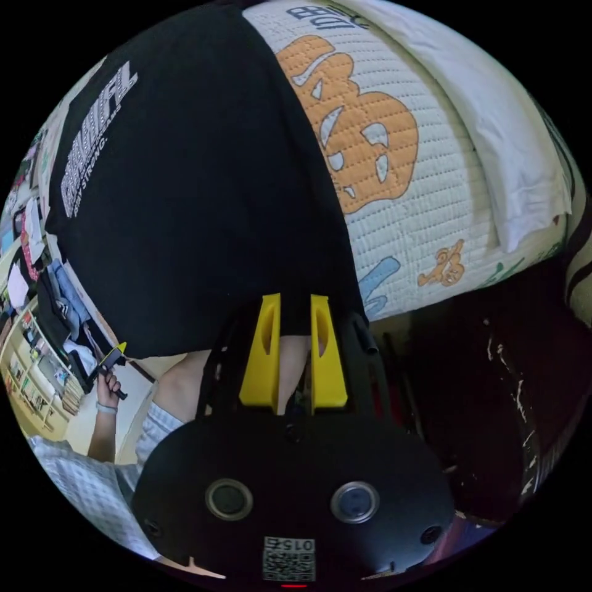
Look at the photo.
- the surface at x=202, y=304 z distance from camera: 14.3 cm
- spatial distance the surface at x=308, y=441 to the surface at x=202, y=304: 14.0 cm
- deeper of the surface at x=232, y=278 and the surface at x=339, y=236: The surface at x=232, y=278
- sensor-to-surface at x=430, y=230 distance: 9.6 cm
- the surface at x=308, y=441 distance from lens: 4.2 cm
- dist the surface at x=232, y=278 to the surface at x=200, y=214: 5.4 cm
- the surface at x=288, y=182 depth from viewpoint: 9.0 cm
